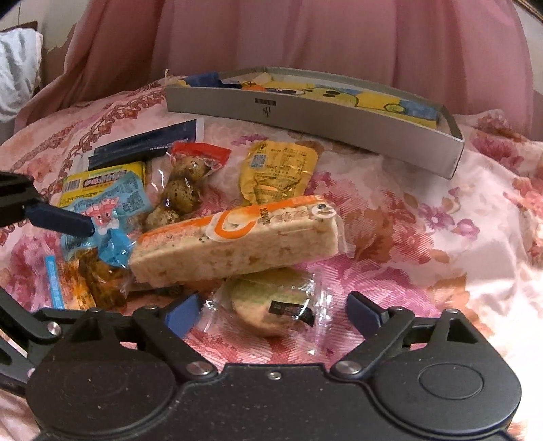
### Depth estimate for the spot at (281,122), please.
8.9 inches or so.

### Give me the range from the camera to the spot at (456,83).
That's 13.0 inches.

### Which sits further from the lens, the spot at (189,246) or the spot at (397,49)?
That's the spot at (397,49).

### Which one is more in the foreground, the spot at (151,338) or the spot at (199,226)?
The spot at (151,338) is closest.

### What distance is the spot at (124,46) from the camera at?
16.6 inches from the camera.

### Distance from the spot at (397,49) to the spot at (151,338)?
It comes to 24.1 inches.

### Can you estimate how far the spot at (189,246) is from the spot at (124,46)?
Approximately 25.4 inches.

